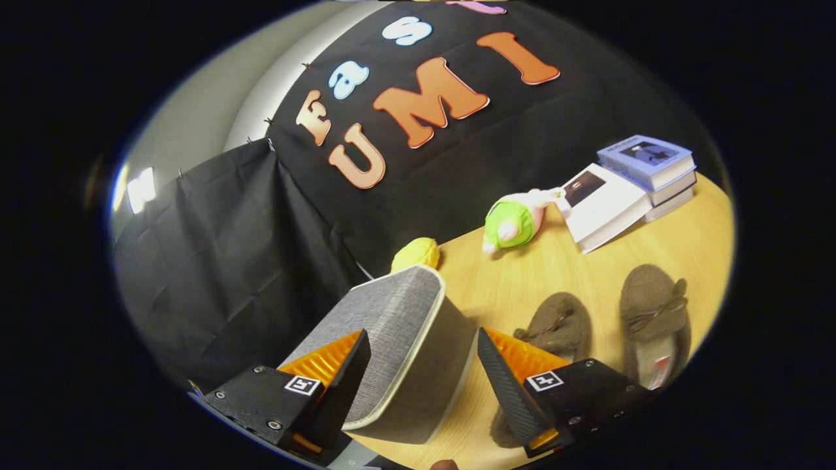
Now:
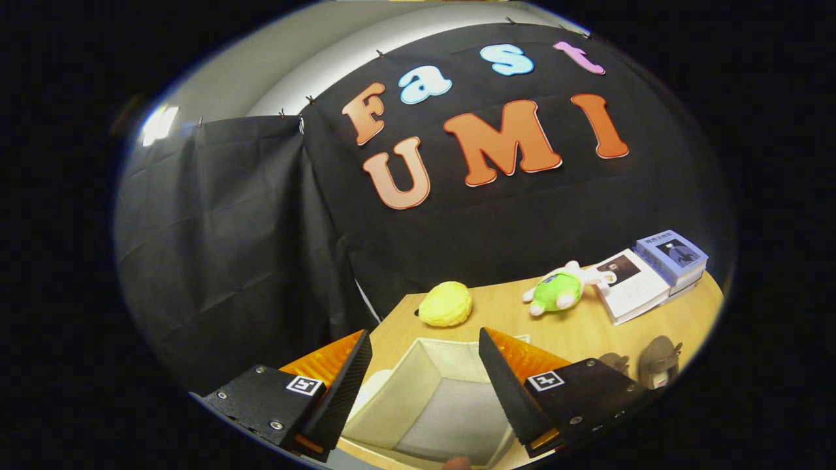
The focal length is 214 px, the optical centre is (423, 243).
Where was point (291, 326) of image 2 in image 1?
[309, 315]
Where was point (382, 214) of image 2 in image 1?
[359, 197]
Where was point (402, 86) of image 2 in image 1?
[332, 86]
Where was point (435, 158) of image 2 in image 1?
[378, 135]
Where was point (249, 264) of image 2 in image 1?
[259, 270]
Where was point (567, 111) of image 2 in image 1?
[477, 55]
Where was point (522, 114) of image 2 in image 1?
[434, 71]
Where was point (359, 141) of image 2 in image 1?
[317, 142]
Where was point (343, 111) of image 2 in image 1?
[297, 122]
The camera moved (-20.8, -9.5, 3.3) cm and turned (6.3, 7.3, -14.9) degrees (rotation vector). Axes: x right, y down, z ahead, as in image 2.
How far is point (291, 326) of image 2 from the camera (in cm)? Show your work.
In image 1: (309, 315)
Lens distortion: too large to triangulate
Depth ≈ 78.8 cm
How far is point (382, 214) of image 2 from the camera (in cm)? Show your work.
In image 1: (359, 197)
Lens distortion: too large to triangulate
Depth ≈ 97.6 cm
